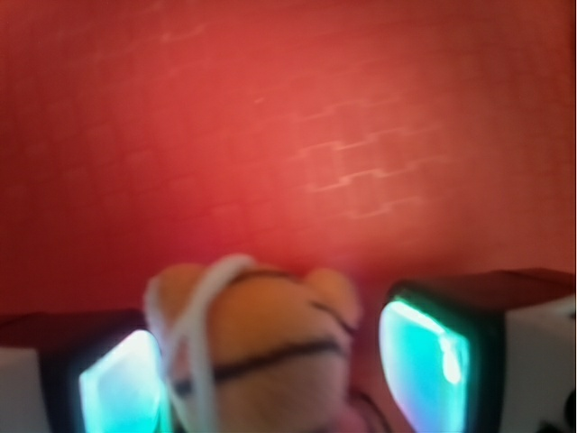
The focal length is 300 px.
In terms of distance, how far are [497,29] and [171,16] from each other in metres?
0.11

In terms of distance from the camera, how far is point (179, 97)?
90 millimetres

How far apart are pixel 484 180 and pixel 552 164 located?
0.094ft

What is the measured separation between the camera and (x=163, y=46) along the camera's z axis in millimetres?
89

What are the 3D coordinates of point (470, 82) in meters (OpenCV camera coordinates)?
(0.064, -0.045, 0.092)

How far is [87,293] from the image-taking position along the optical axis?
94 mm

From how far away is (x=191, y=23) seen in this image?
8.9 centimetres

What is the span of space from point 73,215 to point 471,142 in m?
0.13

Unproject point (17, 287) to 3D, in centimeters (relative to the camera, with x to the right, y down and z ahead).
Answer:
(-8.6, 2.2, 9.3)

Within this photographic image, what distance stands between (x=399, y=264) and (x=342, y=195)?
29 millimetres

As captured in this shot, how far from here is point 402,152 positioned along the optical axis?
0.09 m

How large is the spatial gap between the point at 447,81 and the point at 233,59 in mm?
69

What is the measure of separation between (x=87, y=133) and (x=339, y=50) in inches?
3.27

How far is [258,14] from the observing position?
89 millimetres

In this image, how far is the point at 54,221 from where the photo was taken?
0.304ft

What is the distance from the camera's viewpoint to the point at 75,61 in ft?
0.29

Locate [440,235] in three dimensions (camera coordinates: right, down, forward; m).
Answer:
(0.054, 0.005, 0.095)

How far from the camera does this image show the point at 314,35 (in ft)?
0.29
